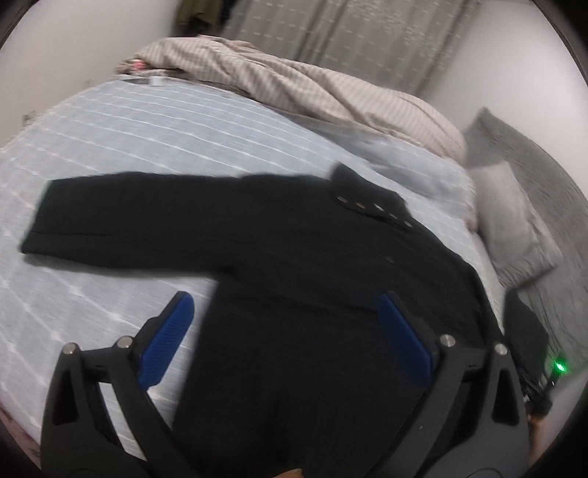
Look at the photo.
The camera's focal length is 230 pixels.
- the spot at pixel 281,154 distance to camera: 22 inches.
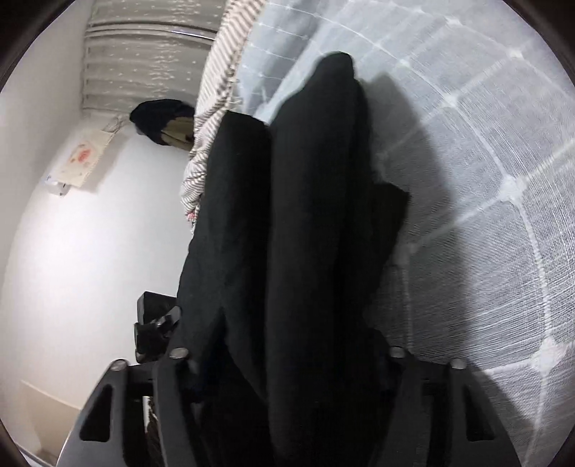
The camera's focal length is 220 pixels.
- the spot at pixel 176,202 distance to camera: 70 inches.
